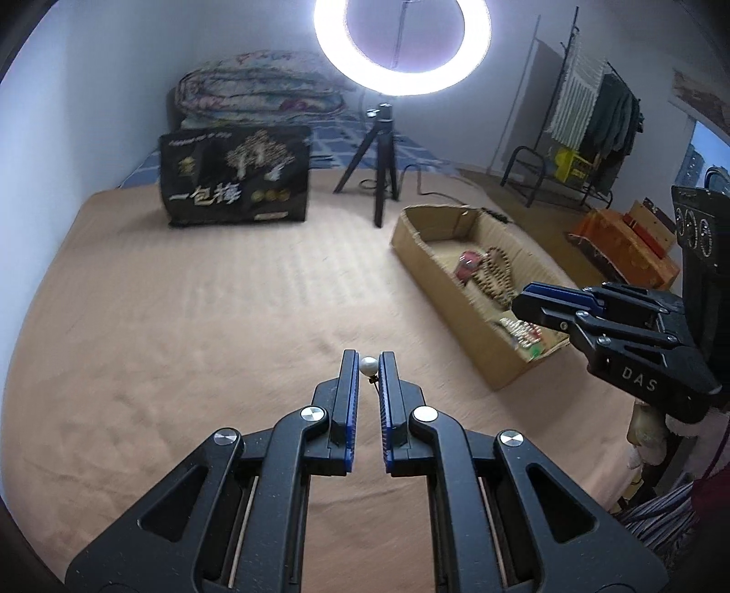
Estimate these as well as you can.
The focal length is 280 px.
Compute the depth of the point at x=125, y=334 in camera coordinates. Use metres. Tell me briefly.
Maybe 0.217 meters.
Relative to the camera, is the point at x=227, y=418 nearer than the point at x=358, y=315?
yes
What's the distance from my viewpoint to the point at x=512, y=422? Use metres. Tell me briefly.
About 0.234 meters from the camera.
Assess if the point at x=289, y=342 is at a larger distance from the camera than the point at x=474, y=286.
no
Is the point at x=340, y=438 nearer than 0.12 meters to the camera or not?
yes
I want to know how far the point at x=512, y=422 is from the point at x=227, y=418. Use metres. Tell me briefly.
Approximately 0.268 meters.
